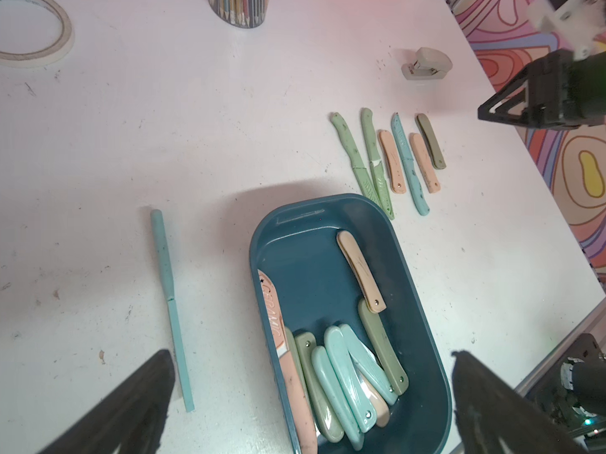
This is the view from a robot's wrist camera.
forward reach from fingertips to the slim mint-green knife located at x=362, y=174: 31.0 centimetres
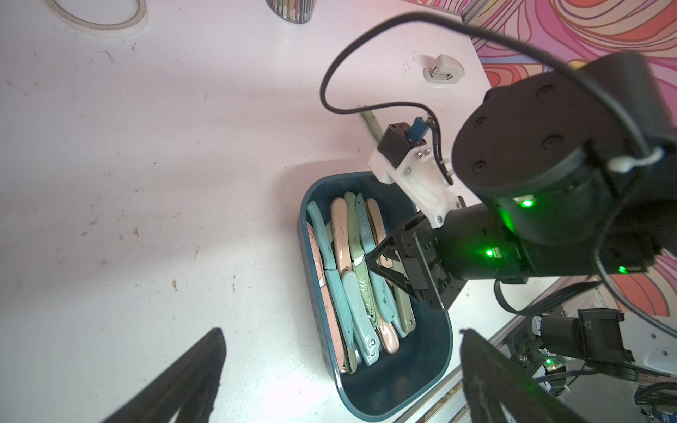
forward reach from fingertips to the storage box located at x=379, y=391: 8.6 centimetres
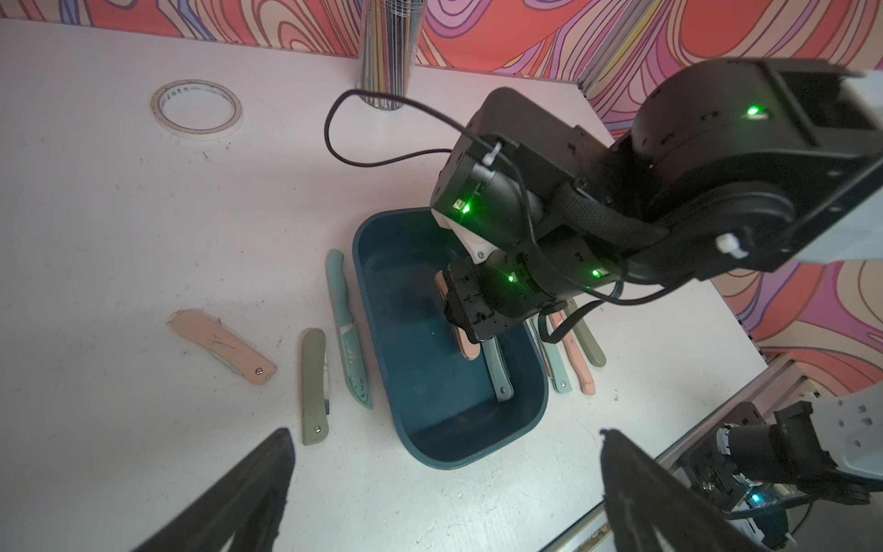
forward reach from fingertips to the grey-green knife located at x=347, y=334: 19.8 centimetres
